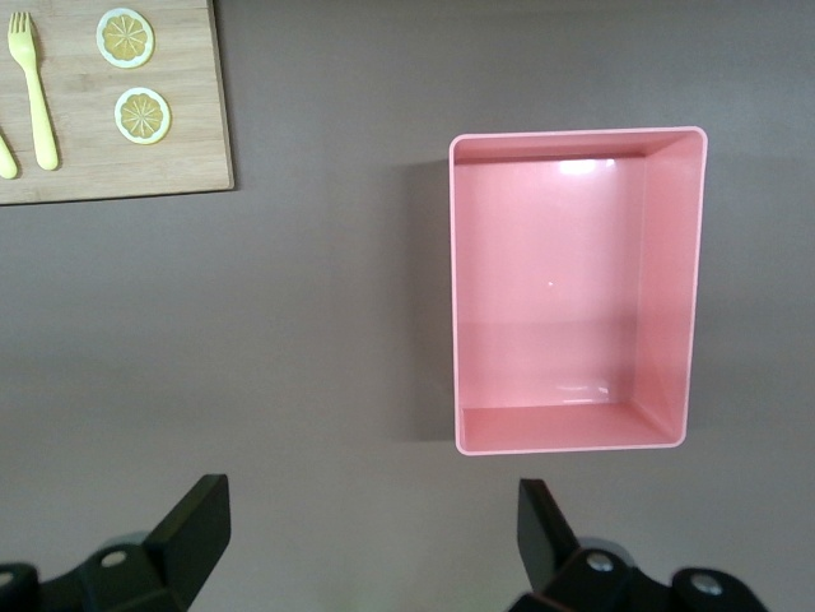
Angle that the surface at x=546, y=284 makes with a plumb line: 90 degrees
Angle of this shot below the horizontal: 80 degrees
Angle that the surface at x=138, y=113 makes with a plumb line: 89 degrees
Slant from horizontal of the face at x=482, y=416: 86 degrees
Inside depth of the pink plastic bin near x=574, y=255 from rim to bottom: 9.3 cm
